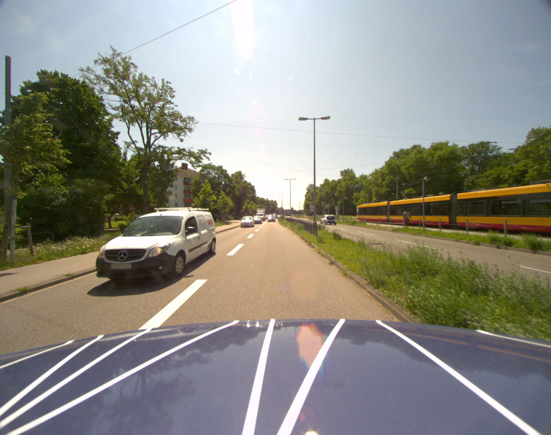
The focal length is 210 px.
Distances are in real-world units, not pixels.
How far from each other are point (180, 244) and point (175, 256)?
1.34 ft

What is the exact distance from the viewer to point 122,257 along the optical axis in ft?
14.6

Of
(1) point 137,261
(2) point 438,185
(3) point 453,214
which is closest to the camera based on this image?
(1) point 137,261

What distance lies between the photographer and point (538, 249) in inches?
326

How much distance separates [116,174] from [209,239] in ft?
58.9

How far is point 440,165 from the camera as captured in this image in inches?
2623

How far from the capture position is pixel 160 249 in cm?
481

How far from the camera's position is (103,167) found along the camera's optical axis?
1620 centimetres

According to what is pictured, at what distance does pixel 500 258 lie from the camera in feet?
26.0

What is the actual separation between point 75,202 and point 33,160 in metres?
7.91

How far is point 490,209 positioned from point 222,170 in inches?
1720

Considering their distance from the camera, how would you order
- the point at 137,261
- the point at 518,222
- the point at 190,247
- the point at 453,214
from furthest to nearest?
the point at 453,214 > the point at 518,222 > the point at 190,247 > the point at 137,261

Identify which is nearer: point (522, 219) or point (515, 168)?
point (522, 219)

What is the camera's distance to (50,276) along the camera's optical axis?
5743 millimetres

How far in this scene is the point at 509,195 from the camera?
49.0 ft

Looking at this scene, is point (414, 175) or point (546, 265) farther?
point (414, 175)

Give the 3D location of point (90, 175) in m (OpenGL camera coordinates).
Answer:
(-14.20, 3.25, -15.62)

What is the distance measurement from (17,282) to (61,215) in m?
8.75

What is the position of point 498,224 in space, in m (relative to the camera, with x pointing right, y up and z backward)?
(16.73, -0.50, -15.66)

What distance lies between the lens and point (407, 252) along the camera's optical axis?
8.97 metres

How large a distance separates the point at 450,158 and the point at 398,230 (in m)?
61.4

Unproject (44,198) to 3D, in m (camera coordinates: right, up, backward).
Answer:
(-12.72, 1.04, -11.18)

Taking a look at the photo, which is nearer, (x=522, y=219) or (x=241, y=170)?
(x=522, y=219)
